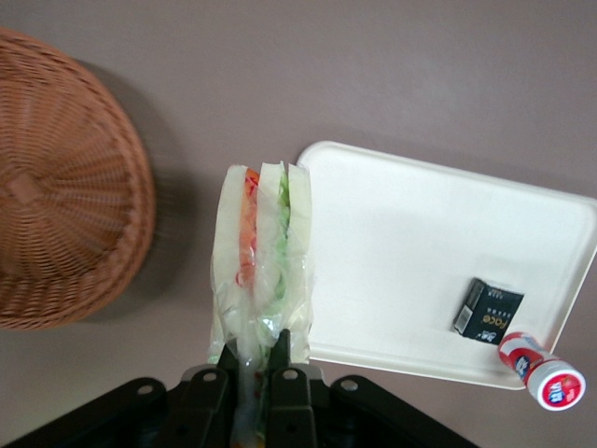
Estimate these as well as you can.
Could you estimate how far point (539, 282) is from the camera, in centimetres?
About 45.0 cm.
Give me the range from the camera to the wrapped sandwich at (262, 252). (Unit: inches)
About 5.5 in.
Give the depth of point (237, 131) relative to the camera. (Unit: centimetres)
About 39.3 cm.
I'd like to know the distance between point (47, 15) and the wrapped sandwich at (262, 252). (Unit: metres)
About 0.389 m.
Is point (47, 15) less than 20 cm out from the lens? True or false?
False.
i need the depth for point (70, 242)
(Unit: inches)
About 15.8 in.
